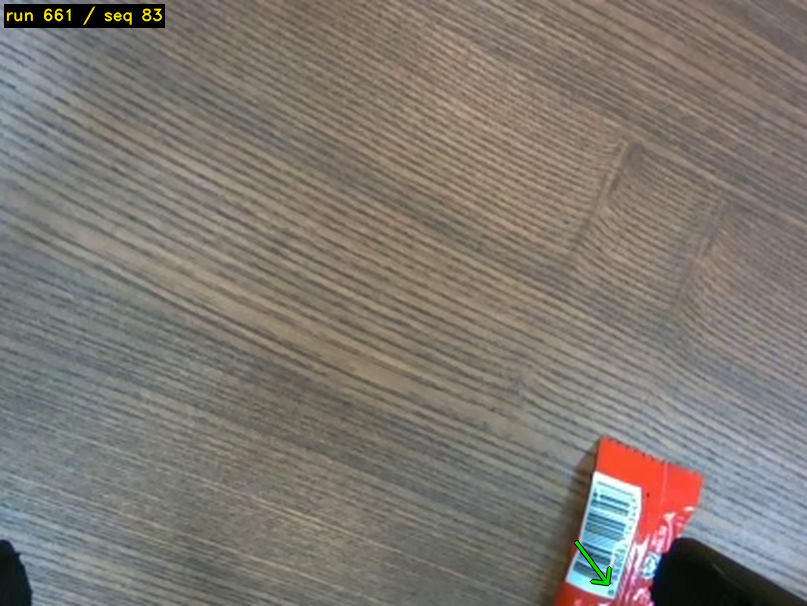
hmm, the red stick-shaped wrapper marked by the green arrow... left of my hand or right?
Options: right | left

right

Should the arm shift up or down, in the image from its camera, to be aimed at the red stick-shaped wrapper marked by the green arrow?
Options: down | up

down

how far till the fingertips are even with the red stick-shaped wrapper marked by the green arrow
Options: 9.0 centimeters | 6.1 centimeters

6.1 centimeters

